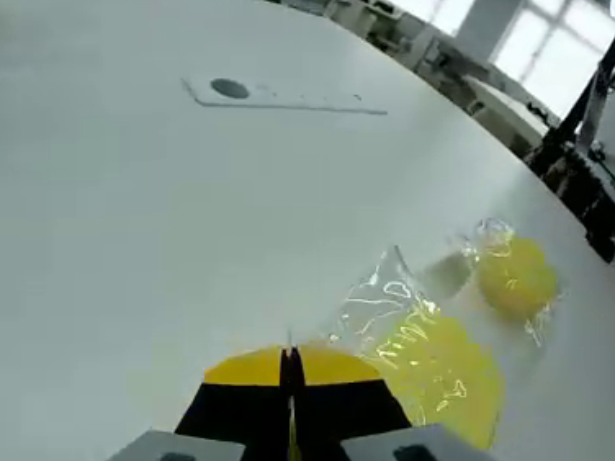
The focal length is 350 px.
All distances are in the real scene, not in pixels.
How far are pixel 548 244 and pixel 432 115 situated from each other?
1.048 feet

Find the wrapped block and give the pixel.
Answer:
(427,370)

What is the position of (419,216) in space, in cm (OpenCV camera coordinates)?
(10.1, -1.1, 30.3)

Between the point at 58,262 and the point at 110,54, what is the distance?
0.257m

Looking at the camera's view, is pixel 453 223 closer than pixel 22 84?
No

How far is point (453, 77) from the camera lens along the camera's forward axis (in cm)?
425.9

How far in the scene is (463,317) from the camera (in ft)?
0.758

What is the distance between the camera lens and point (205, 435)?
6.5 cm

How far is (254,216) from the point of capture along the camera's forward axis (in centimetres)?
21.4

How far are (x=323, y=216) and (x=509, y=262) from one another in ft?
0.512

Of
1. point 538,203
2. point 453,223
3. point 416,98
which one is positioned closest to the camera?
point 453,223

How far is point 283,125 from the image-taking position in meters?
0.315

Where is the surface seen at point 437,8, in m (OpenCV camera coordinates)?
(2.059, -3.295, 4.241)

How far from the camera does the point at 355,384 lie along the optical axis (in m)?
0.084

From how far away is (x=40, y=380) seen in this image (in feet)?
0.314

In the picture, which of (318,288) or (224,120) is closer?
(318,288)

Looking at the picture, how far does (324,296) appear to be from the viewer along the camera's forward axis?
7.62 inches

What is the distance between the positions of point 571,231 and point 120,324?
72.2 cm
